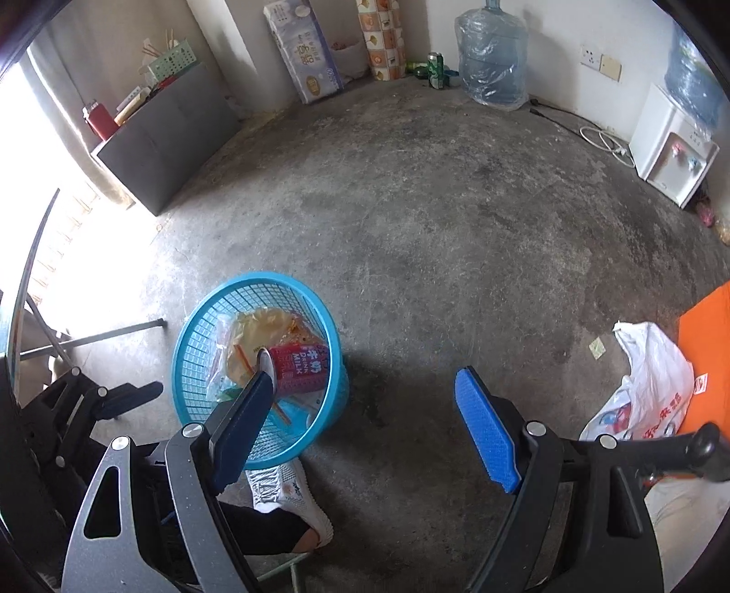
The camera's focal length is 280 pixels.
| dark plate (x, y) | Not in view |
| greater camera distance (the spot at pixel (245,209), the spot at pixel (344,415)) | spot at pixel (245,209) |
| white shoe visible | Y |
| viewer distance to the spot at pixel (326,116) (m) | 0.85 |
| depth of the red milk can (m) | 0.31 |
